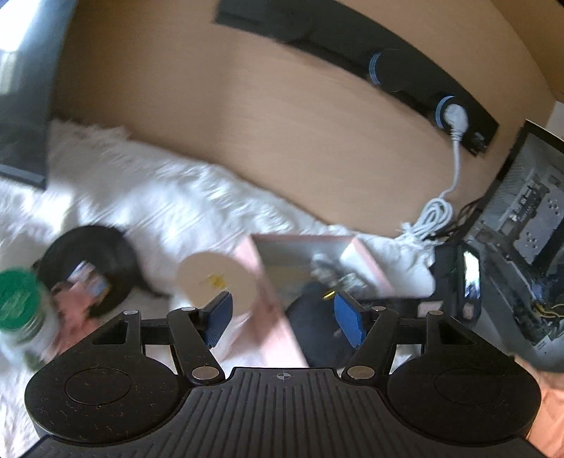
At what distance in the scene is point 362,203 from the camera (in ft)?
1.390

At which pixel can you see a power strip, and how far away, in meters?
(388,70), 0.276 meters

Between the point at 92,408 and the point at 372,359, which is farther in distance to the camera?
the point at 372,359

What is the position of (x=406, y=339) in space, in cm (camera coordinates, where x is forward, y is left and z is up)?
(8.4, -4.5, -3.9)

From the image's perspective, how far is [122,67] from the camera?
0.246 meters

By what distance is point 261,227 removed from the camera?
0.363m

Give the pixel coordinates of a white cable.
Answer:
(437, 208)

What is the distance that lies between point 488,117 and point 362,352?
0.476 m

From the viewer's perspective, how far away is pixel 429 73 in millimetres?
278

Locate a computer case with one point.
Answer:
(522,246)

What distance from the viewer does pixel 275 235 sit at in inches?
13.27

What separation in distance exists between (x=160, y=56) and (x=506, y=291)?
667 mm

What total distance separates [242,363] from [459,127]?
41.2 centimetres

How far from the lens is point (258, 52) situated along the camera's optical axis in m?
0.269

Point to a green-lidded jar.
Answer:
(18,299)

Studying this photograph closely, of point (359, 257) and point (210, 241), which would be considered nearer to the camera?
point (210, 241)

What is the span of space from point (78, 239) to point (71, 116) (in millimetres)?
196

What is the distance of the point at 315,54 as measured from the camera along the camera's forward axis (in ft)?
0.882

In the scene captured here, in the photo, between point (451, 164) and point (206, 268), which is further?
point (451, 164)

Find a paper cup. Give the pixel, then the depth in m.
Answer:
(219, 282), 0.214 m

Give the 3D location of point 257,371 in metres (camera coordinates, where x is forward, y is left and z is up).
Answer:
(0.062, 0.007, -0.036)

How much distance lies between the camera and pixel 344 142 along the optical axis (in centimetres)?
35.7
